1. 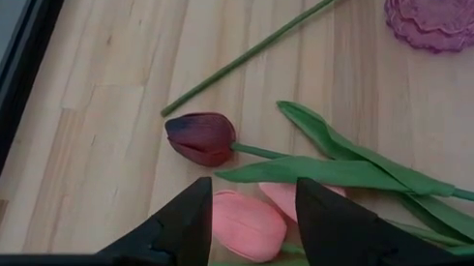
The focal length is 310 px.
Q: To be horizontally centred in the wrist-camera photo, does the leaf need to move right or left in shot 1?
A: left
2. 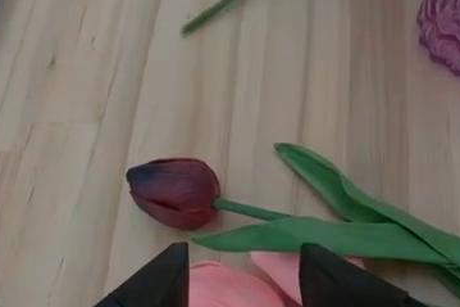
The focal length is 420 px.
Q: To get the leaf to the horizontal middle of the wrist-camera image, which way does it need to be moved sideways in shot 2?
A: left
